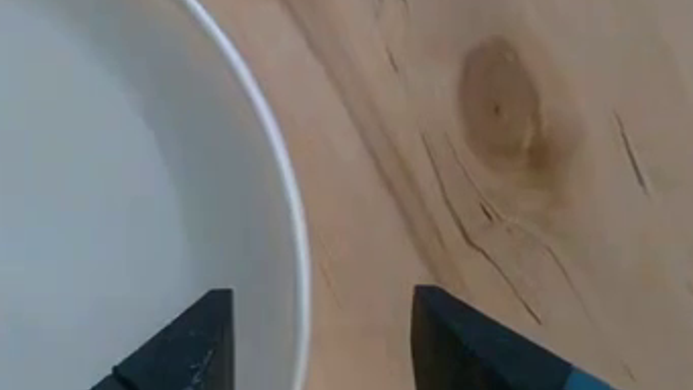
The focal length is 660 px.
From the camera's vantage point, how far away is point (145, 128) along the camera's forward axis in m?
0.158

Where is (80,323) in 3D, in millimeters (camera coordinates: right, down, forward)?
(-68, 33, 161)

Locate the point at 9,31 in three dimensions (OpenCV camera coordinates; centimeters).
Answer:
(-8.7, -4.2, 16.0)

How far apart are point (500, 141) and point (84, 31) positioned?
4.07 inches

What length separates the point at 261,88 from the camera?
15.5 cm

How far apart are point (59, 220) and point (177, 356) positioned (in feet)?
0.331

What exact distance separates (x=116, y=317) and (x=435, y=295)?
92 mm

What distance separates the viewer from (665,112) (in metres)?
0.147

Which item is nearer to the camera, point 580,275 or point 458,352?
point 458,352

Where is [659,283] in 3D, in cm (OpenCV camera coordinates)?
(6.5, 1.9, 14.8)

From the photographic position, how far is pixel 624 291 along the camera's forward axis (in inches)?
5.86

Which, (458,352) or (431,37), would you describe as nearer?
(458,352)

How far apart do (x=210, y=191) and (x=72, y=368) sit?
0.060 metres

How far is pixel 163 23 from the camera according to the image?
0.512ft

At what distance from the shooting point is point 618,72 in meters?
0.148

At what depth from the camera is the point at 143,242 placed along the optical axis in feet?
0.520

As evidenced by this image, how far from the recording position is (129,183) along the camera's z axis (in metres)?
0.158

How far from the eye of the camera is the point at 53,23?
0.158m

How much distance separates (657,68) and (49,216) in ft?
0.475

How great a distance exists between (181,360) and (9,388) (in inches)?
4.65

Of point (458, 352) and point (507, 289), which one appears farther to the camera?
point (507, 289)
